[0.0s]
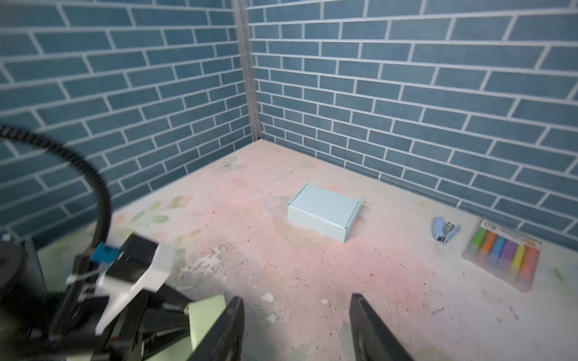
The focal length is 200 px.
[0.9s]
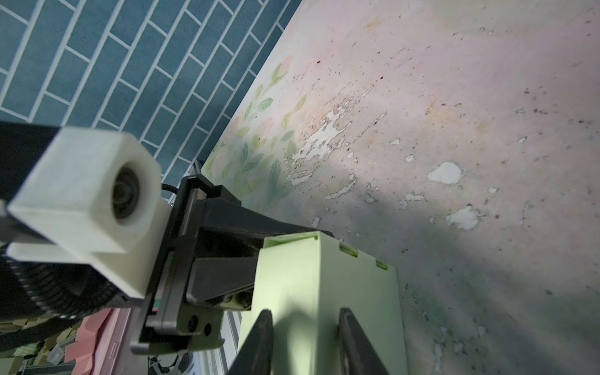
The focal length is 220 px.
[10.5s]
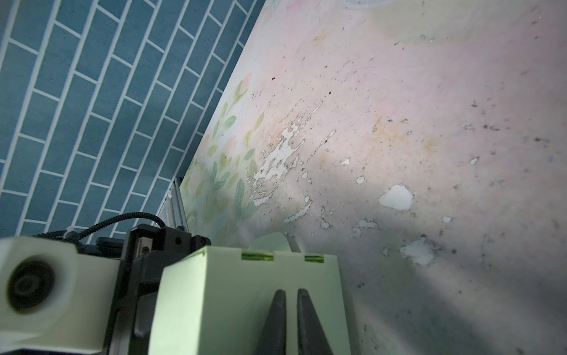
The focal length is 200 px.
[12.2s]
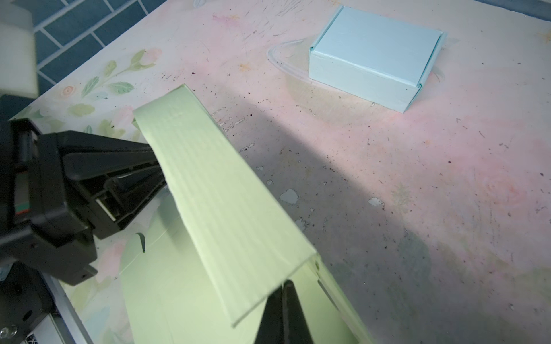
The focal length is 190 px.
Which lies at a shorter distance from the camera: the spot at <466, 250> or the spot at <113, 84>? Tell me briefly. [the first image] The spot at <466, 250> is nearer the lens.
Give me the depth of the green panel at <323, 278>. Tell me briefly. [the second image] About 9.6 centimeters.
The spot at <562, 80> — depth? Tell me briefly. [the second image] The depth is 14.2 centimeters.
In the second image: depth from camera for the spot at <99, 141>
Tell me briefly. Roughly 7.4 centimeters from the viewpoint.
